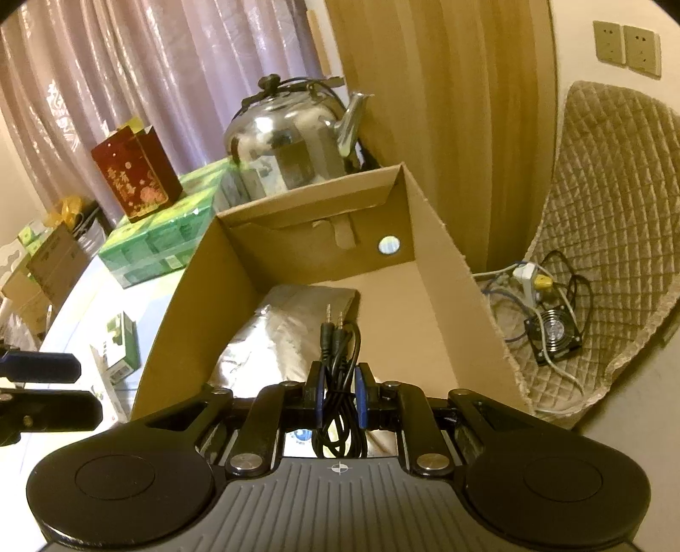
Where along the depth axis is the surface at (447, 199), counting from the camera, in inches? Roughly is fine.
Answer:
27 in
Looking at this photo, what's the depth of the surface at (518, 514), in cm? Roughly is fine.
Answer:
4 cm
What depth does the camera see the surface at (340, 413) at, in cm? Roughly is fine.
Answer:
12 cm
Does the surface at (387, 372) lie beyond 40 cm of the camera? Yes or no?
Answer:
no
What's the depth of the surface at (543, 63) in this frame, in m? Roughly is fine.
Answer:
0.45 m
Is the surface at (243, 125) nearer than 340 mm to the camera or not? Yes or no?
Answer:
no
